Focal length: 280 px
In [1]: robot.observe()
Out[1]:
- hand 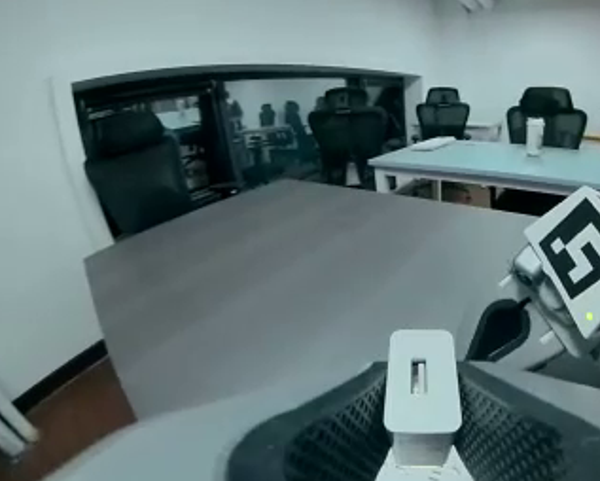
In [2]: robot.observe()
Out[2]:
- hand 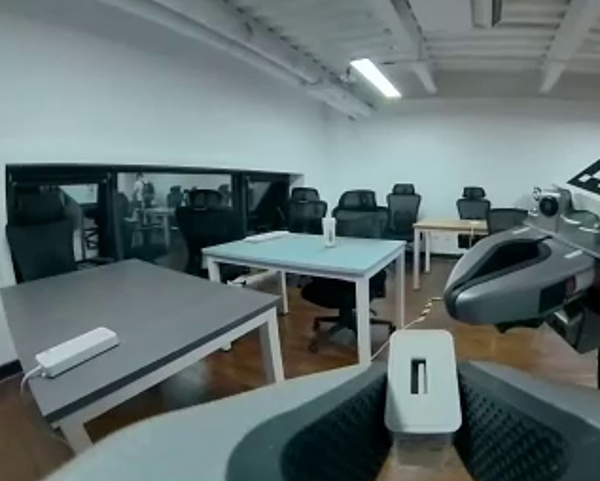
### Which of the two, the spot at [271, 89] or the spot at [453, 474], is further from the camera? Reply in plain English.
Between the spot at [271, 89] and the spot at [453, 474], the greater distance from the camera belongs to the spot at [271, 89].

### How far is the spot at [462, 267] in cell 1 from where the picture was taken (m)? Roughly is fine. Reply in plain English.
The picture puts the spot at [462, 267] in cell 1 at a depth of 0.4 m.

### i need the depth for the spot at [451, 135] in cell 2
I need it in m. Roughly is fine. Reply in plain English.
The distance between the lens and the spot at [451, 135] in cell 2 is 3.4 m.

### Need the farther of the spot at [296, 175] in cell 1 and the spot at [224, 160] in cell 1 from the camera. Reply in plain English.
Of the spot at [296, 175] in cell 1 and the spot at [224, 160] in cell 1, the camera is farther from the spot at [296, 175] in cell 1.

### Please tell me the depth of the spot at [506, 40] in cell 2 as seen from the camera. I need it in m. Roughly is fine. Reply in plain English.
The camera depth at the spot at [506, 40] in cell 2 is 2.1 m.

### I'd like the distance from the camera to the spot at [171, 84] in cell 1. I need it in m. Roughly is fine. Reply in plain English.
Seen from the camera, the spot at [171, 84] in cell 1 lies at a depth of 1.6 m.

